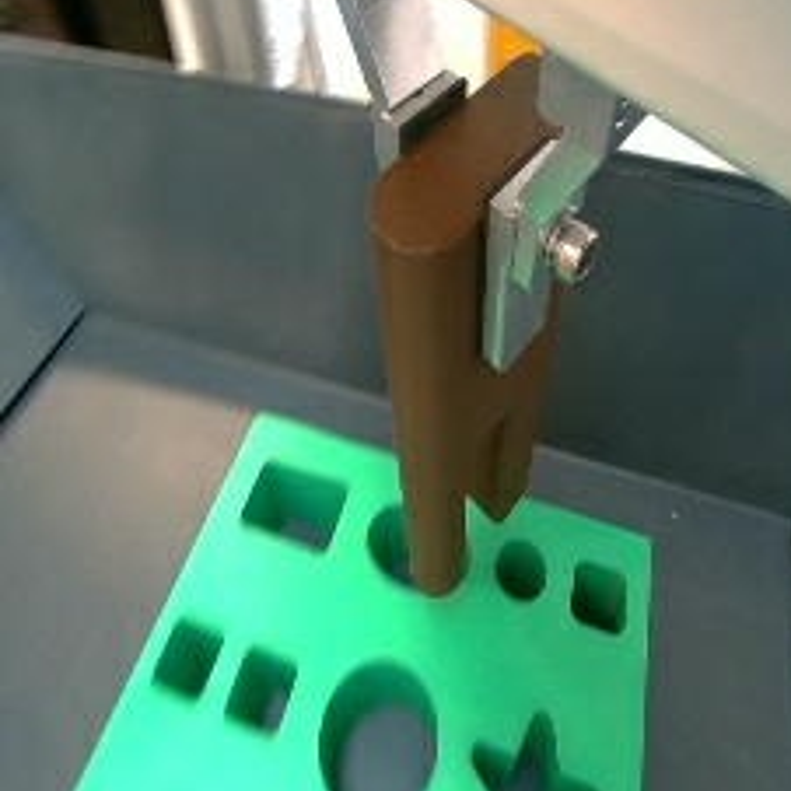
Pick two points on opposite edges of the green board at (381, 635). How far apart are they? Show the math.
True size ≈ 23.5 cm
Opposite edges: (152, 635), (645, 635)
Size in the image = 645 - 152 = 493 px
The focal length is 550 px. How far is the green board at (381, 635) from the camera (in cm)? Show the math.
Distance = focal length · true size / size in the image = 550 · 23.5 / 493 = 26.2 cm
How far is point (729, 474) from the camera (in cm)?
34.2
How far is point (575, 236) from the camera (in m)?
0.109
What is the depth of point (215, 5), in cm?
35.5
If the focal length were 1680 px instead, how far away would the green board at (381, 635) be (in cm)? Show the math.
Distance = focal length · true size / size in the image = 1680 · 23.5 / 493 = 80.1 cm
